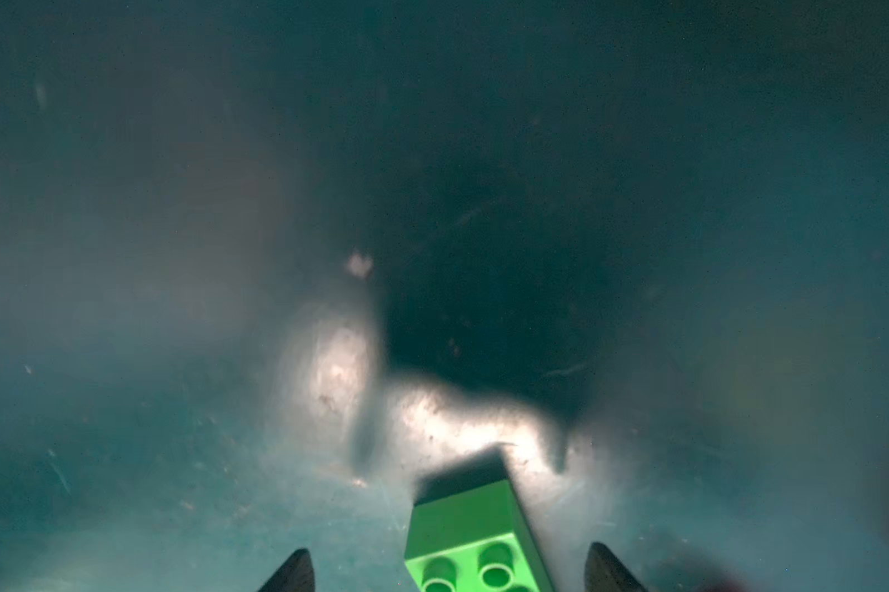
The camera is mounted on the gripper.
Operator: Gripper needs to face the green brick @ <474, 563>. What's the shift across and up/down?
Robot: Right: 0.3 inches / down: 0.3 inches
